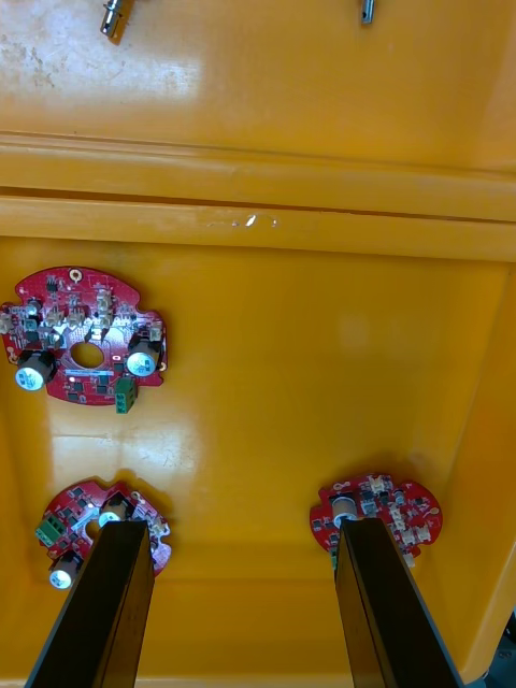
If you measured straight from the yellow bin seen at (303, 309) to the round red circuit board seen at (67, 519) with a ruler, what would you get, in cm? Around 21.6 centimeters.
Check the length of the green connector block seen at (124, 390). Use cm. Around 2.0 centimeters.
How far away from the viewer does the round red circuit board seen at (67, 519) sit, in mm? Around 289 millimeters.
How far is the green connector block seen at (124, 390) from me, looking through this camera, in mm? Around 241 millimeters.
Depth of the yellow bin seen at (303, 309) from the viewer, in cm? Around 24.4 centimeters.
